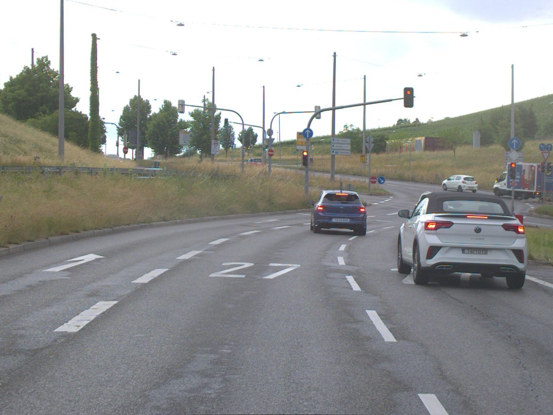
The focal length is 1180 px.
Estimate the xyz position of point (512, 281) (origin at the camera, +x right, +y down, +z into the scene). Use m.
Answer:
(3.75, 1.16, 18.86)

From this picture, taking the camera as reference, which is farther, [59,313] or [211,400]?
[59,313]

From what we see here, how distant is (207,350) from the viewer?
11.0m

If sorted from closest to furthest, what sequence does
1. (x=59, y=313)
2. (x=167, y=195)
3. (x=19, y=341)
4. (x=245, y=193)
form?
(x=19, y=341), (x=59, y=313), (x=167, y=195), (x=245, y=193)

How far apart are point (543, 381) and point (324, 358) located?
78.9 inches

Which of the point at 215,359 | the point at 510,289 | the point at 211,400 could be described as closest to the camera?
the point at 211,400

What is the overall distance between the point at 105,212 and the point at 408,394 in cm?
2354

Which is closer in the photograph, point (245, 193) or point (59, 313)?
point (59, 313)

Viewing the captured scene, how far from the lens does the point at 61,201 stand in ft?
105

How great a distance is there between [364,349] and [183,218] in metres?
31.3

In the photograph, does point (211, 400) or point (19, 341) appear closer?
point (211, 400)

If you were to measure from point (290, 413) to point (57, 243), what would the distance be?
19.2 meters

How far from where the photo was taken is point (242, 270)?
21.6 meters

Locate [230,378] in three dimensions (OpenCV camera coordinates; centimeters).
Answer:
(-37, 137, 953)

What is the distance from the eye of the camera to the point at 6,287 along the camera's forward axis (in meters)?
16.8

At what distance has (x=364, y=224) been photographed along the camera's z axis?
38546 mm

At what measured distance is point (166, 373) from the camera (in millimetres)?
9644

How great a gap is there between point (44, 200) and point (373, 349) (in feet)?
66.0

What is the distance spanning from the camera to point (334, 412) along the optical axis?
321 inches

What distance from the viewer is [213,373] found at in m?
9.70

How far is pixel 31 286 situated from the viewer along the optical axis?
1691 centimetres

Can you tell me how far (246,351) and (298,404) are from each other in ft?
8.60

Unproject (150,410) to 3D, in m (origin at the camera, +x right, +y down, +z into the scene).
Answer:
(-0.86, 1.38, 8.10)
